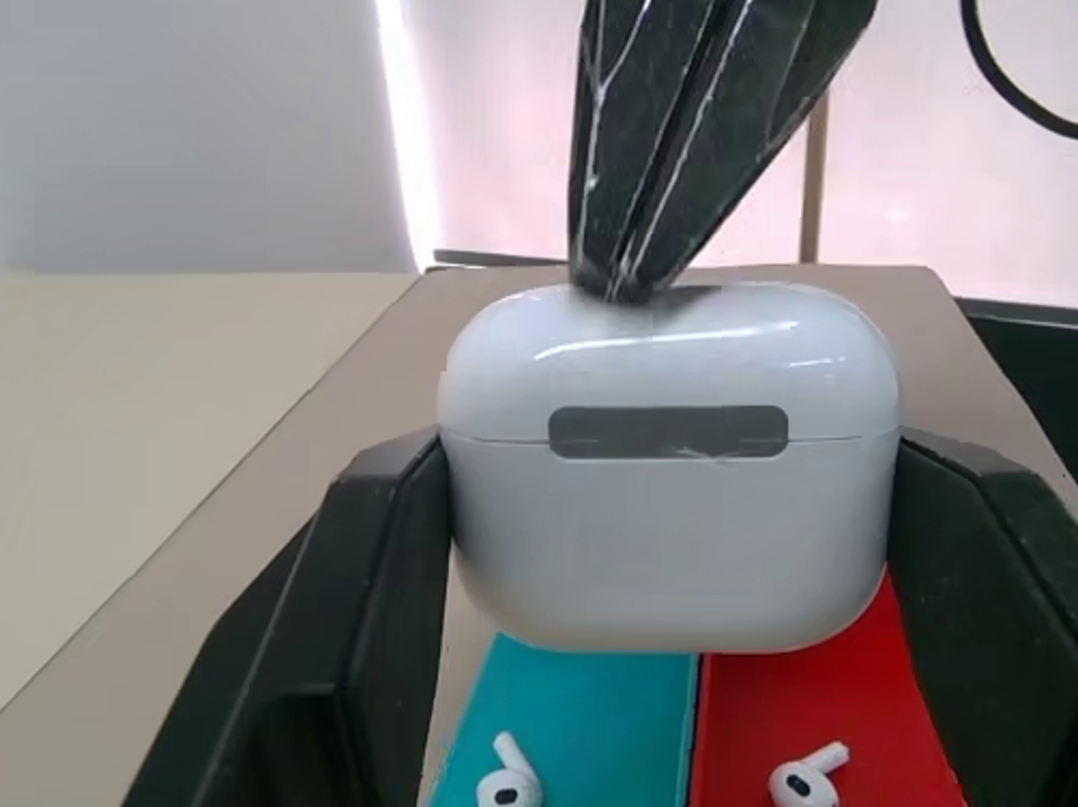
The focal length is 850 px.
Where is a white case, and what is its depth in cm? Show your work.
Pixel: (673, 468)
Endpoints: (452, 467), (892, 467)
Apparent size = 892 - 452 = 440 px
True size: about 4.8 cm
Distance = focal length * true size / apparent size = 850 * 4.8 / 440 = 9.3 cm
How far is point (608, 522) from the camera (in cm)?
9.2
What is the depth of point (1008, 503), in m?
0.07
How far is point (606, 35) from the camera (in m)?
0.09
